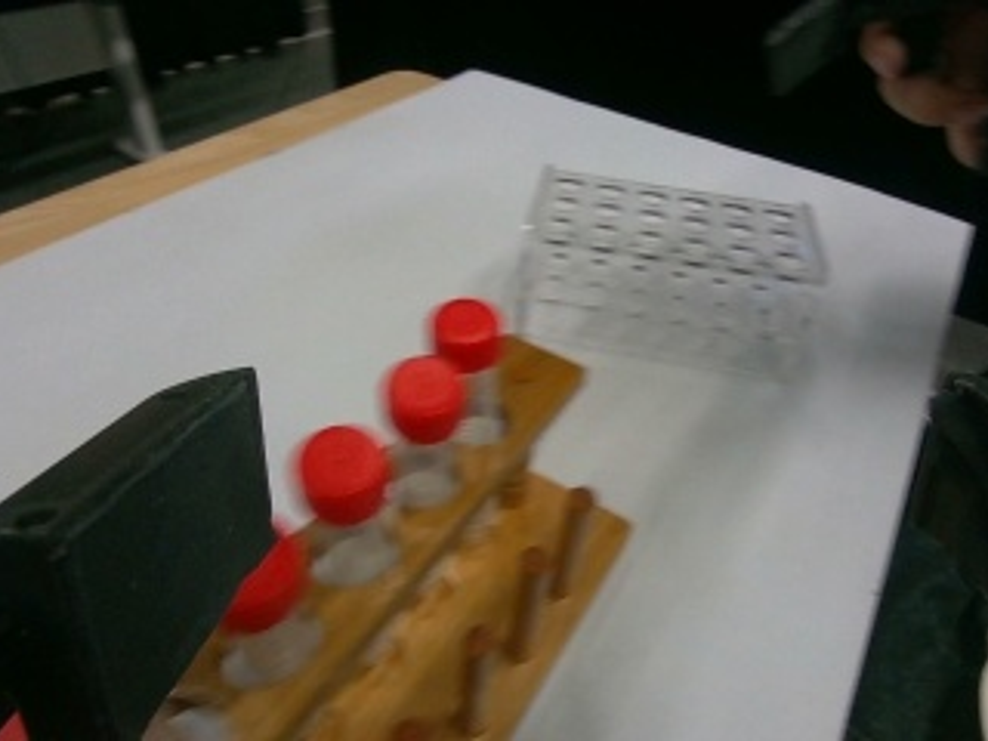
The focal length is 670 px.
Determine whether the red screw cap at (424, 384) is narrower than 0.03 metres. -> yes
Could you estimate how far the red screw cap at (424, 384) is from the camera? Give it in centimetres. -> 16.6 centimetres from the camera.
